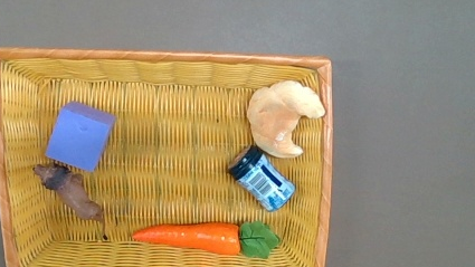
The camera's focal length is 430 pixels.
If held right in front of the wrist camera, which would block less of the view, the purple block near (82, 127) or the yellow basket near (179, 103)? The purple block.
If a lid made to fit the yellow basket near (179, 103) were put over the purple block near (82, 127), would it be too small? No.
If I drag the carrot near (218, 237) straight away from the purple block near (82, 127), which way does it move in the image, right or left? Right.
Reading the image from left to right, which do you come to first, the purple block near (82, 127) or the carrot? The purple block.
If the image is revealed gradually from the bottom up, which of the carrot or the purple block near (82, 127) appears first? The carrot.
